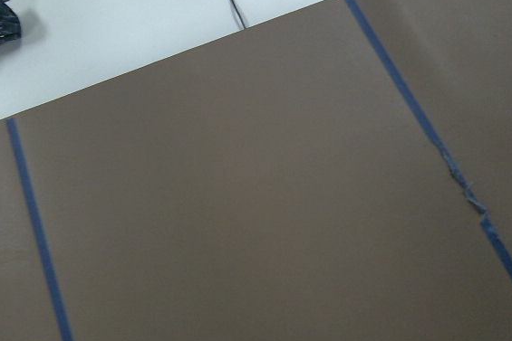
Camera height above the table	40.2 cm
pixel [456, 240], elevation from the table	0.0 cm
